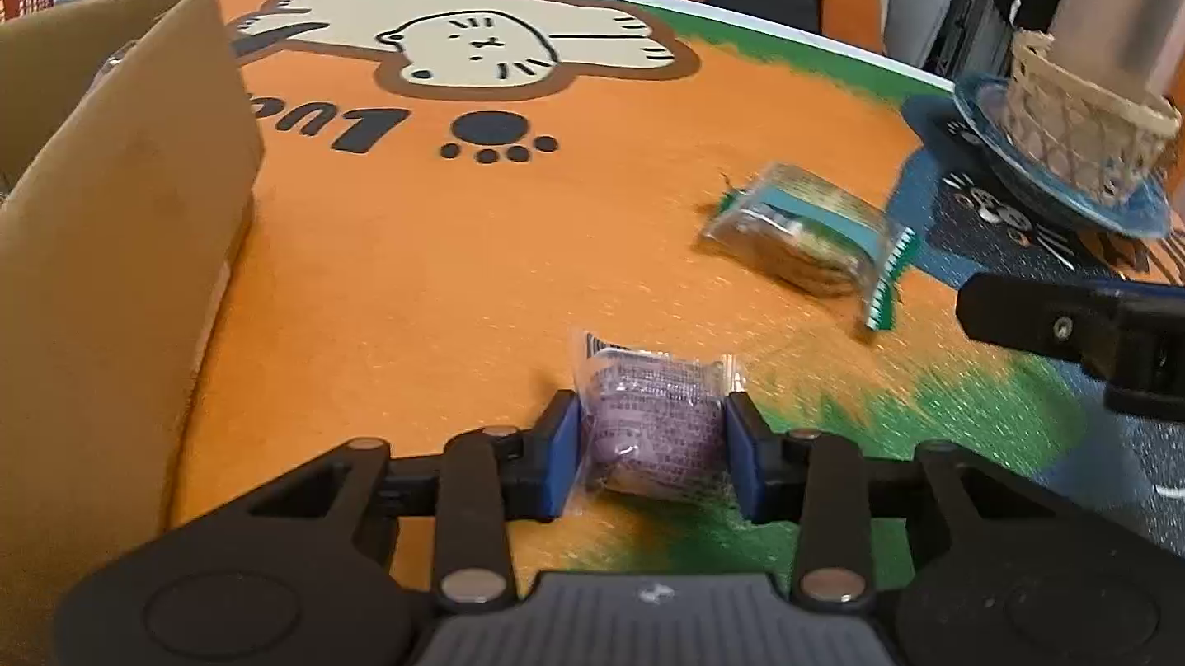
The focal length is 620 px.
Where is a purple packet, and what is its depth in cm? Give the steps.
Location: (650, 419)
Endpoints: (641, 497), (662, 352)
Span in the image = sqrt((662 - 641)^2 + (497 - 352)^2) = 147 px
Physical span ≈ 3.6 cm
Depth = focal length * physical span / span in the image = 620 * 3.6 / 147 = 15.2 cm
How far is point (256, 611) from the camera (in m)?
0.047
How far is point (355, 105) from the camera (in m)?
0.282
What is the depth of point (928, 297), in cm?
23.4
